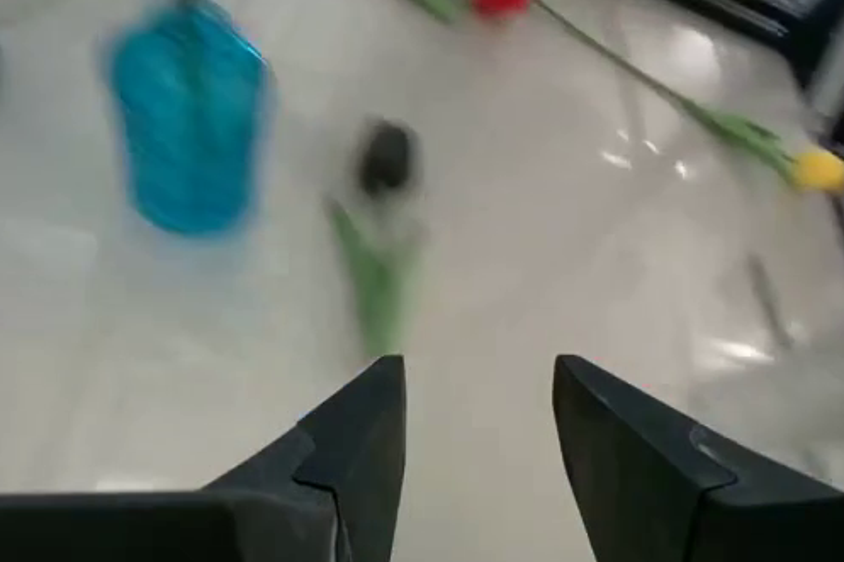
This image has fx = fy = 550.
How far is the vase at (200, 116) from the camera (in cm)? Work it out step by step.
True span ≈ 5.8 cm
Edges: (121, 130), (263, 105)
Apparent span = √((263 − 121)² + (130 − 105)²) = 144 px
Distance from the camera = focal length × true span / apparent span = 550 × 5.8 / 144 = 22.2 cm
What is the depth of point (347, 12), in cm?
39.4
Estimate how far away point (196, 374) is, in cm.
25.6
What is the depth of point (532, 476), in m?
0.294
